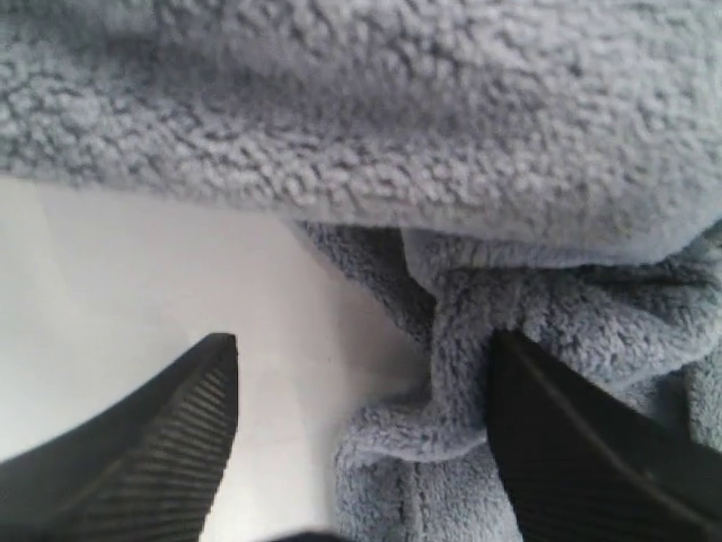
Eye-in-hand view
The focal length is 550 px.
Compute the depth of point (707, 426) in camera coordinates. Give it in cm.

The camera is 14.6 centimeters from point (707, 426).

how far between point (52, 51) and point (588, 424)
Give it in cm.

About 8.8 centimeters, straight-line.

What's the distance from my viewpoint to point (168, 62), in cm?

The depth is 7.2 centimeters.

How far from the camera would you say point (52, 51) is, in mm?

That's 73 millimeters.

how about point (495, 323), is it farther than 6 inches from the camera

No

